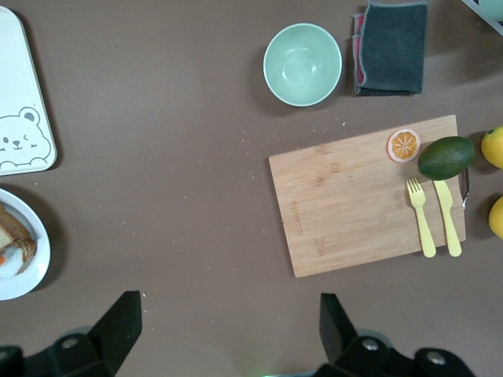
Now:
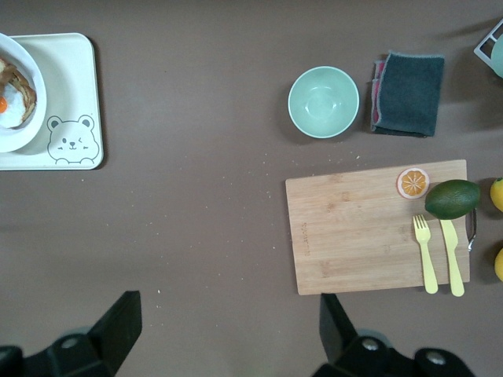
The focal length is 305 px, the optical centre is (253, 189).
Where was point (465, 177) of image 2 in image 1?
[456, 134]
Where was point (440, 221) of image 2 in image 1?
[434, 183]
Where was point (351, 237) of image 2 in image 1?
[345, 210]
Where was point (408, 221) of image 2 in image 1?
[401, 186]
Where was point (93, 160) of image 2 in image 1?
[45, 159]
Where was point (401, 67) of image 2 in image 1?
[382, 19]
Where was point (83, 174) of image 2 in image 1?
[36, 177]
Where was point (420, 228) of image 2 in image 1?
[414, 192]
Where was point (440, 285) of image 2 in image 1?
[438, 247]
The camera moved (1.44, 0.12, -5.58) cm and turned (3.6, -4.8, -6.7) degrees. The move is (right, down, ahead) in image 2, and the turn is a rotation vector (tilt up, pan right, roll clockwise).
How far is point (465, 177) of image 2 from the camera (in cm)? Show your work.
Same point in image 1: (456, 134)
Lens distortion: small
Without the rotation = (456, 134) rotated by (-3.6, 4.8, 6.7) degrees = (498, 178)
Parallax in x = 498 - 465 = 33 px
Pixels from centre = 498 - 253 = 245 px
Depth = (focal length * move right - pixels from centre * move ahead) / parallax = (305 * 1.44 - 245 * (-5.58)) / 33 = (439.2 - (-1367.1)) / 33 = 1806.3 / 33 = 54.7 cm
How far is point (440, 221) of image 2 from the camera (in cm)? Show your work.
Same point in image 1: (434, 183)
Lens distortion: small
Without the rotation = (434, 183) rotated by (-3.6, 4.8, 6.7) degrees = (469, 226)
Parallax in x = 469 - 440 = 29 px
Pixels from centre = 469 - 253 = 216 px
Depth = (focal length * move right - pixels from centre * move ahead) / parallax = (305 * 1.44 - 216 * (-5.58)) / 29 = (439.2 - (-1205.28)) / 29 = 1644.48 / 29 = 56.7 cm
